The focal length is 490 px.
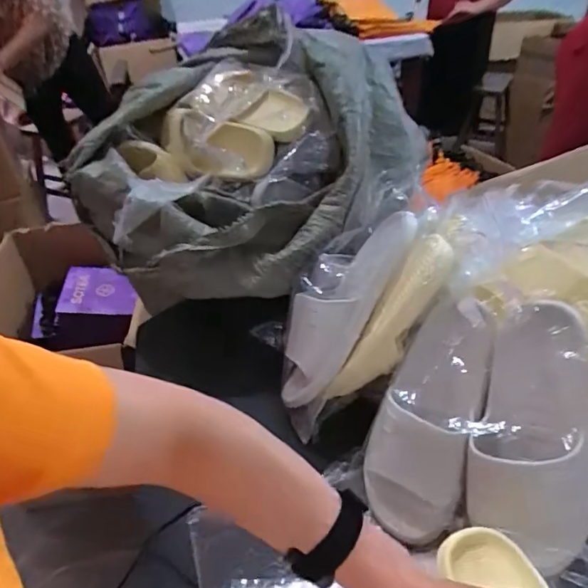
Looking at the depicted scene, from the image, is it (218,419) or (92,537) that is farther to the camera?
(92,537)

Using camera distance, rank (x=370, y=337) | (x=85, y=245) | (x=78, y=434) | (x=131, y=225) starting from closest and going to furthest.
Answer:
1. (x=78, y=434)
2. (x=370, y=337)
3. (x=131, y=225)
4. (x=85, y=245)

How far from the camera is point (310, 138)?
730 millimetres

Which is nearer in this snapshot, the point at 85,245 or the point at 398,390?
the point at 398,390

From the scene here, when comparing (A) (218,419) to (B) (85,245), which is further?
(B) (85,245)

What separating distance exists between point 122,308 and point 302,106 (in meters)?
1.00

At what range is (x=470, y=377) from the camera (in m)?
0.49

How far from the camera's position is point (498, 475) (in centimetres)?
45.4

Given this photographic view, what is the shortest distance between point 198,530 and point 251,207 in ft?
1.43

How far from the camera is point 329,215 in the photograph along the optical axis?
654mm

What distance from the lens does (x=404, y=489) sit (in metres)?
0.51

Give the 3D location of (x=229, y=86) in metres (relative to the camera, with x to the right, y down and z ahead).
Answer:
(-0.099, -0.319, 0.750)

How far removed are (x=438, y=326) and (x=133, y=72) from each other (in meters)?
2.26

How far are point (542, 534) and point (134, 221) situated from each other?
0.60 meters

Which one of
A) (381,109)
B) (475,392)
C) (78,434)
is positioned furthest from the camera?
(381,109)

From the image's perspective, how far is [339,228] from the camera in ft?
2.16

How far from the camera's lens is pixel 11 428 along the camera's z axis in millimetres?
224

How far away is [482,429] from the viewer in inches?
18.05

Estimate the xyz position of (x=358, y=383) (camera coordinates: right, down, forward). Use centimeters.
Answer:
(7.6, 10.5, 57.6)

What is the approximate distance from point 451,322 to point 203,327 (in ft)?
1.24

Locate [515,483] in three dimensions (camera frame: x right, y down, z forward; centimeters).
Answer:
(20.3, 17.4, 44.7)

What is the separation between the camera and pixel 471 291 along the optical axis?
522 mm

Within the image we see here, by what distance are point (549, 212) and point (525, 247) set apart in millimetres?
84
